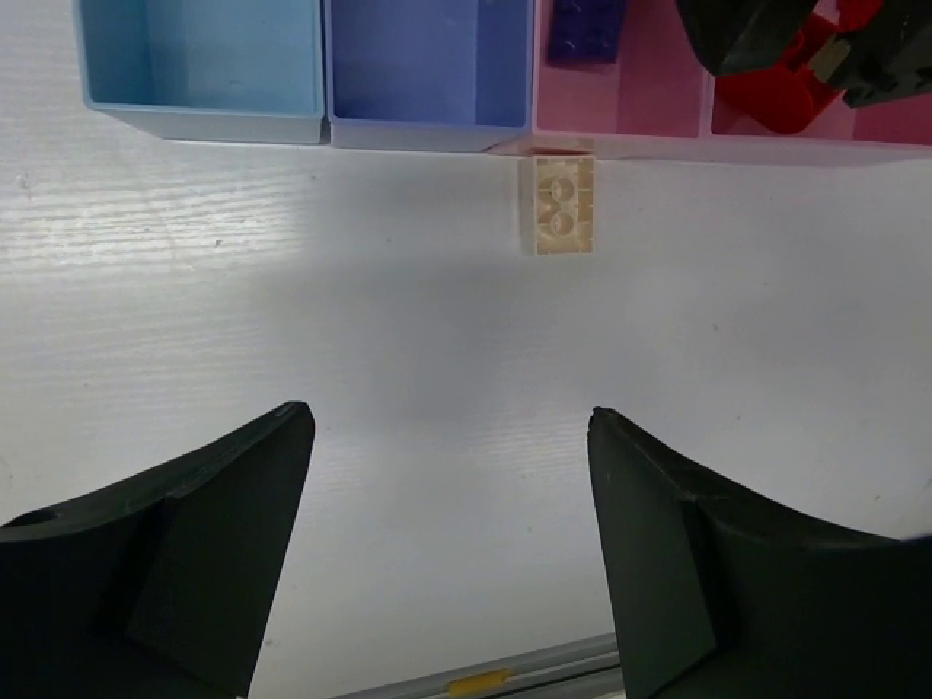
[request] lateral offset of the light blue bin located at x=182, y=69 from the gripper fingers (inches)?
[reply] 4.6 inches left
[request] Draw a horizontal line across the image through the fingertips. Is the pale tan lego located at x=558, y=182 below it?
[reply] no
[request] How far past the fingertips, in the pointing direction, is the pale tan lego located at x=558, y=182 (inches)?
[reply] 6.1 inches
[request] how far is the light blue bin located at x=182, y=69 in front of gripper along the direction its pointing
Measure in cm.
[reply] 16.4 centimeters
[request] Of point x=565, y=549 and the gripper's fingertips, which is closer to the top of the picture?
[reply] the gripper's fingertips
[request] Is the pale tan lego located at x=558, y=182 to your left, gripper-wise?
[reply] no
